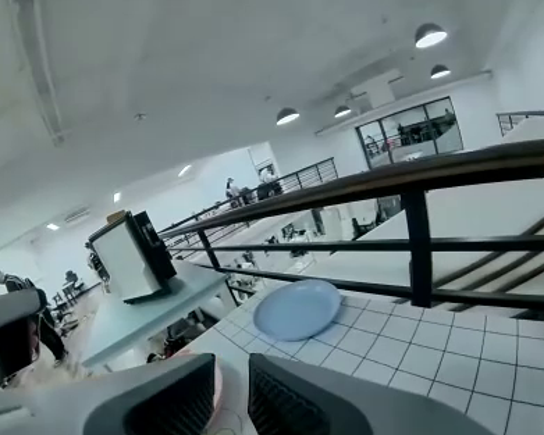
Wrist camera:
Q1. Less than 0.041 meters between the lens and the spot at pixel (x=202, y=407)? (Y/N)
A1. N

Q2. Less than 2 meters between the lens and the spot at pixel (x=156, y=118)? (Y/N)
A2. N

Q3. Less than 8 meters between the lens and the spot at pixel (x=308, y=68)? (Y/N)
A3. Y

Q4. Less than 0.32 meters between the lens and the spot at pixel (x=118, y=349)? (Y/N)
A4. N

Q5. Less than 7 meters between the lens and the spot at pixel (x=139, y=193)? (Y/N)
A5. Y

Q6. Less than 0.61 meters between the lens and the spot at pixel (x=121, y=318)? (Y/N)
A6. N

